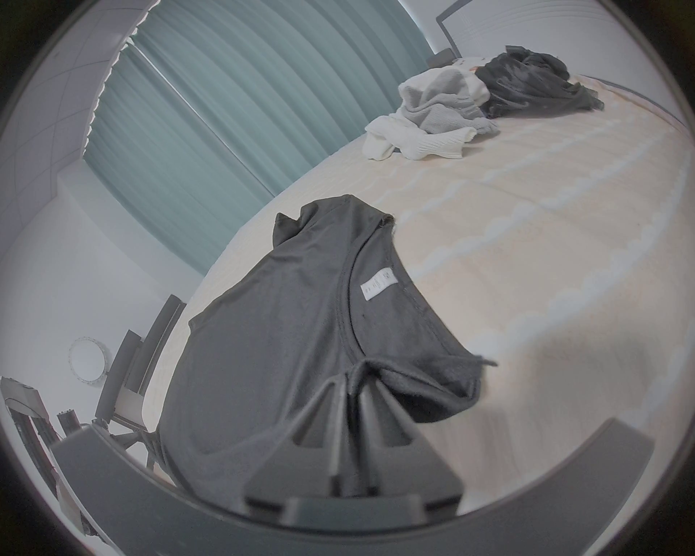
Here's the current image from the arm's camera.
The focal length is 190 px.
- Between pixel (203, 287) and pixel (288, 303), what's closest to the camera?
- pixel (288, 303)
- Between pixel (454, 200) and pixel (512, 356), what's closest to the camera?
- pixel (512, 356)
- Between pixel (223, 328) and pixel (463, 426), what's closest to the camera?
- pixel (463, 426)
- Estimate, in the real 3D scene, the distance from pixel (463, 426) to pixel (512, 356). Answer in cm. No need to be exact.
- 4 centimetres
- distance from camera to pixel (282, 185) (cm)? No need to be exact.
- 151 centimetres
